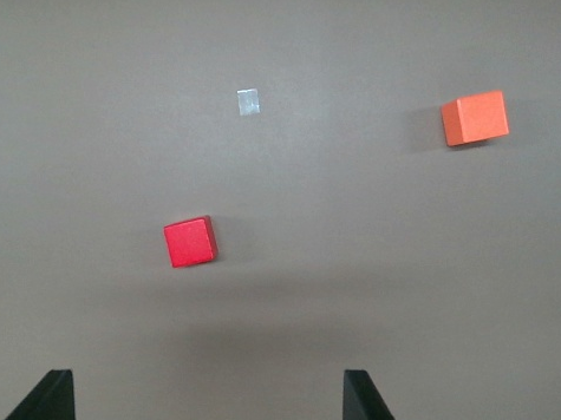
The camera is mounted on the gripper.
fingertips to the red block at x=191, y=244: 35.4 centimetres
